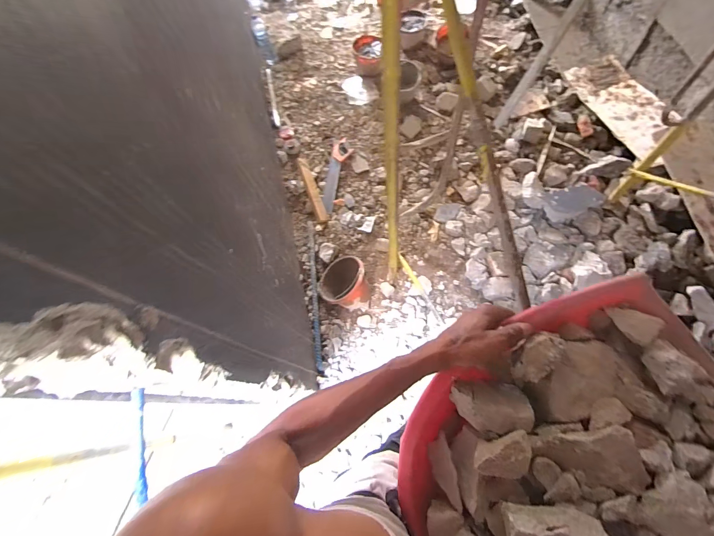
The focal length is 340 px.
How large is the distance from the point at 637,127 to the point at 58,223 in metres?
2.305

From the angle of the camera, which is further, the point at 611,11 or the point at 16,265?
the point at 611,11

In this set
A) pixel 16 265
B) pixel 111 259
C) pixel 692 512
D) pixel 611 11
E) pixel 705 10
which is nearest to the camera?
pixel 16 265

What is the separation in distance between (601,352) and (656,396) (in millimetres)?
76

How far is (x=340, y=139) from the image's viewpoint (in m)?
2.038

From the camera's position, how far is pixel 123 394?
62.0cm

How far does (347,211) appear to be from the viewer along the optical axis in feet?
6.146

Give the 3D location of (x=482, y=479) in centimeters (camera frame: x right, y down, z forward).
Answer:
(16.1, 27.2, 44.2)

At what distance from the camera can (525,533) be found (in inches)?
14.42

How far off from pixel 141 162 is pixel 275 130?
1.583 m

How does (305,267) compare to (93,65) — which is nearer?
(93,65)

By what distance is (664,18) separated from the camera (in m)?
1.654

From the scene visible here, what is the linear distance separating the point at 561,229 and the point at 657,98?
2.977ft

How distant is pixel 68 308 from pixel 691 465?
0.725 metres

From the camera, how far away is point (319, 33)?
2373mm

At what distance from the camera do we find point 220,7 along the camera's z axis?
62.63 inches

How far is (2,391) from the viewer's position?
0.422 metres

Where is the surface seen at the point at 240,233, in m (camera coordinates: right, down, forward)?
(-0.378, -0.112, 1.106)

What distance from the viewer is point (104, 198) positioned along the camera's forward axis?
52.0 centimetres

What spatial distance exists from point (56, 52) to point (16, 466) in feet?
2.308

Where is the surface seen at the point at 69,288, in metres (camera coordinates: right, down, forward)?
(-0.322, 0.023, 0.383)

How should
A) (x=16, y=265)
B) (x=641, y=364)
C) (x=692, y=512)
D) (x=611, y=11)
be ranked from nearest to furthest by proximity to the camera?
(x=16, y=265) < (x=692, y=512) < (x=641, y=364) < (x=611, y=11)

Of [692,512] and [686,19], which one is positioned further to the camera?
[686,19]
